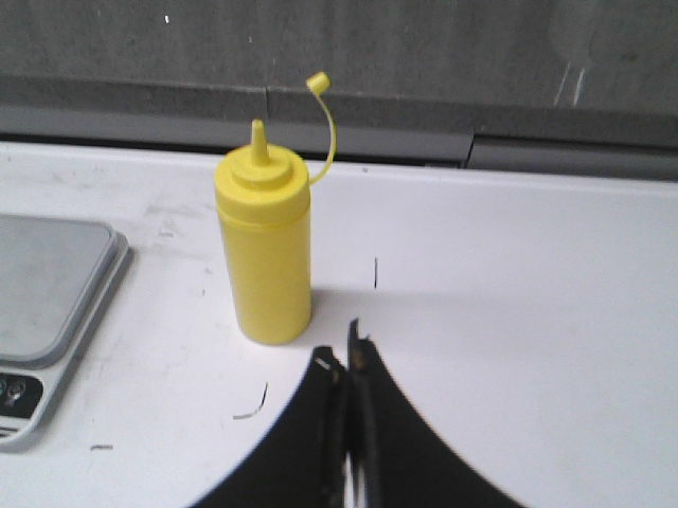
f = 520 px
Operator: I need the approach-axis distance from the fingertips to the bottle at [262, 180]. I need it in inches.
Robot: Projected onto the approach axis, the distance from the fingertips to the bottle at [262, 180] comes to 8.1 in.
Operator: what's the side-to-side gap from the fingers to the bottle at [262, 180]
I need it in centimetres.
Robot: The left/right gap between the gripper fingers and the bottle at [262, 180] measures 4.9 cm to the left.
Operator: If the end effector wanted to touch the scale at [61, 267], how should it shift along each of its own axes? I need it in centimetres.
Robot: Measured from the fingertips in the end effector's frame, the scale at [61, 267] lies 23.0 cm to the left, 10.0 cm down and 29.8 cm forward.
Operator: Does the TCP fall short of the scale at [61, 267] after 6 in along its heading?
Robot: yep
